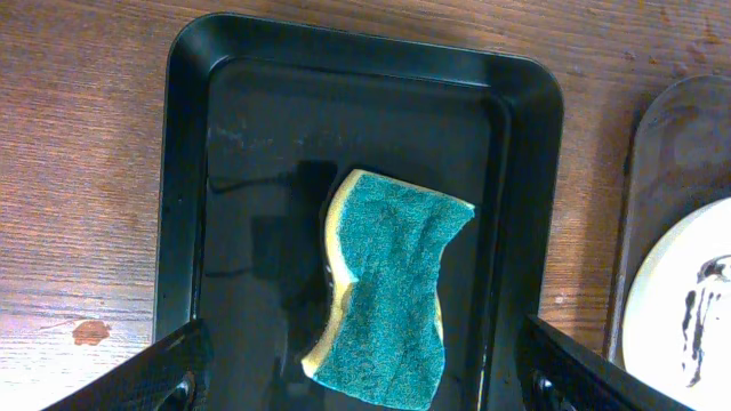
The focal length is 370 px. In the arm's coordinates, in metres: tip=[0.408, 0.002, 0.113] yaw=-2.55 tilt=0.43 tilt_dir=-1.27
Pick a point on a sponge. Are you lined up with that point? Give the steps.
Sponge: at (394, 222)
Spot straight below the gripper: (340, 265)
Error right in the image ≈ 0.027 m
Error up in the image ≈ 0.023 m
Image right, in the arm's axes = (cos(yaw), sin(yaw)) = (cos(-2.55), sin(-2.55)) = (-0.830, -0.558)
Image up, in the arm's axes = (-sin(yaw), cos(yaw)) = (0.558, -0.830)
Move = error right · image right + error up · image up = 0.027 · (-0.830, -0.558) + 0.023 · (0.558, -0.830) = (-0.010, -0.034) m
Goal = tip + move = (0.408, 0.002) + (-0.010, -0.034) = (0.398, -0.032) m
Length of the move = √((-0.010)² + (-0.034)²) = 0.035 m
Lined up (within 0.02 m)? 0.035 ≥ 0.02, so no
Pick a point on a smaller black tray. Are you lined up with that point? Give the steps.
Smaller black tray: at (303, 102)
Spot straight below the gripper: (340, 265)
Error right in the image ≈ -0.019 m
Error up in the image ≈ 0.088 m
Image right, in the arm's axes = (cos(yaw), sin(yaw)) = (cos(-2.55), sin(-2.55)) = (-0.830, -0.558)
Image up, in the arm's axes = (-sin(yaw), cos(yaw)) = (0.558, -0.830)
Move = error right · image right + error up · image up = -0.019 · (-0.830, -0.558) + 0.088 · (0.558, -0.830) = (0.065, -0.062) m
Goal = tip + move = (0.408, 0.002) + (0.065, -0.062) = (0.473, -0.060) m
Length of the move = √(0.065² + (-0.062)²) = 0.090 m
Lined up (within 0.02 m)? 0.090 ≥ 0.02, so no
